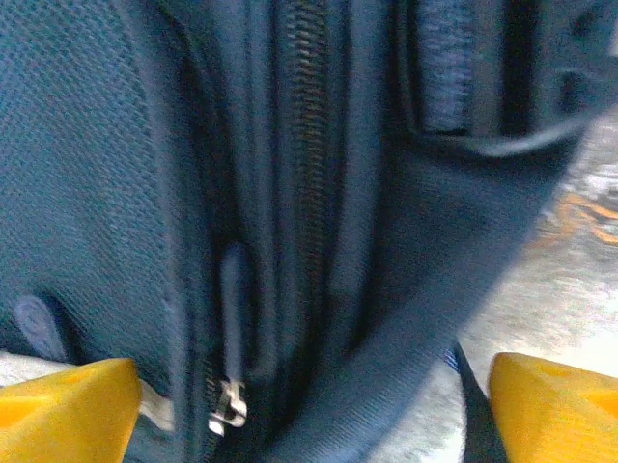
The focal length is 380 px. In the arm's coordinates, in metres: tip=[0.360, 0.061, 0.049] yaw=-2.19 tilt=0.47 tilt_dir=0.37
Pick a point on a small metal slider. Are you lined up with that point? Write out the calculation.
Small metal slider: at (231, 403)
Going straight down, the gripper lands at: (314, 374)
Error right in the image ≈ -0.018 m
Error up in the image ≈ -0.006 m
Image right, in the arm's axes = (cos(yaw), sin(yaw)) = (cos(-2.19), sin(-2.19)) = (-0.580, -0.814)
Image up, in the arm's axes = (-sin(yaw), cos(yaw)) = (0.814, -0.580)
Move = error right * image right + error up * image up = -0.018 * (-0.580, -0.814) + (-0.006) * (0.814, -0.580) = (0.006, 0.018) m
New position = tip + move = (0.360, 0.061) + (0.006, 0.018) = (0.366, 0.079) m
Distance to move = sqrt(0.006^2 + 0.018^2) = 0.019 m
Lined up (within 0.02 m)? 0.019 < 0.02, so yes
